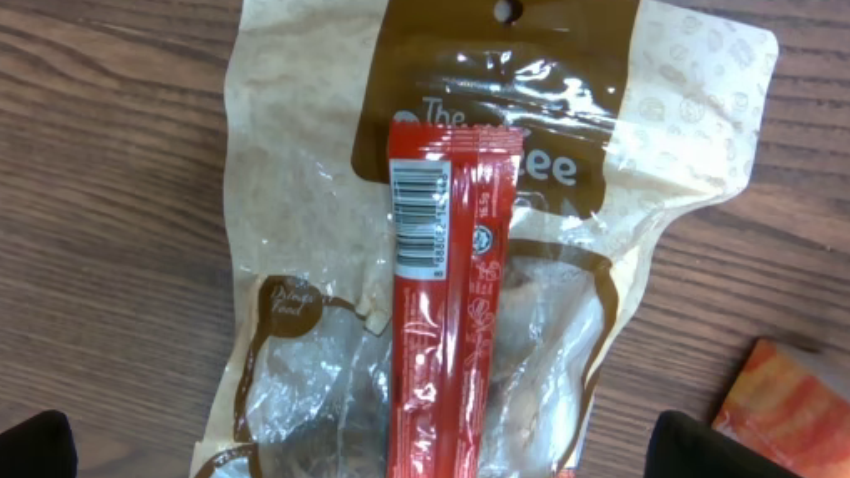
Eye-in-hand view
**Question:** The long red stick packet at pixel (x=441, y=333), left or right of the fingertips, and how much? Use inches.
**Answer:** Best guess: 1.0 in right.

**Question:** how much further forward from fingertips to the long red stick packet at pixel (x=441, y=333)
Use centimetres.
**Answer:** That'd be 5.8 cm.

